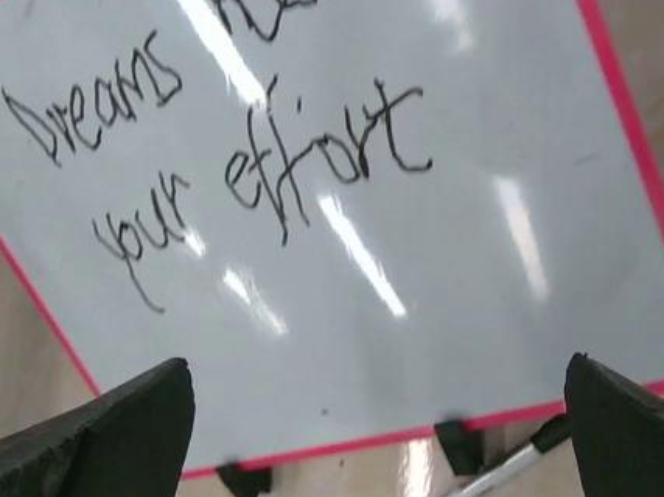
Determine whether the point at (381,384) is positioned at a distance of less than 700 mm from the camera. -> yes
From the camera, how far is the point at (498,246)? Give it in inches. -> 9.4
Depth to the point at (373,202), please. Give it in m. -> 0.258
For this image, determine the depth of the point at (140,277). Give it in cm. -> 33.8
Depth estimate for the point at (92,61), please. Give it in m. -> 0.297
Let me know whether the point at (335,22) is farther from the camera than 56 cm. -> no
